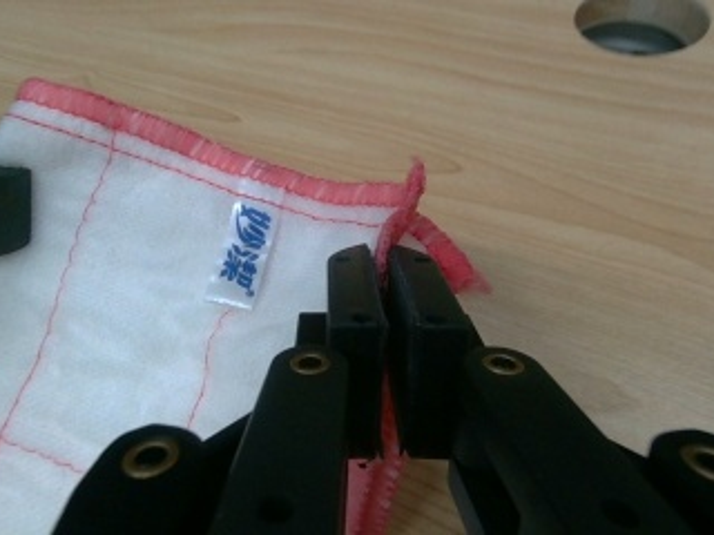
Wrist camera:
1. When the cloth at (68, 344) is dragged toward the photo's centre, which side of it leads, left or right?
(1) right
(2) left
1
2. A crop window starts centred on the image; to bring it closer to the cloth at (68, 344), should it slide left or right?
(1) right
(2) left
2
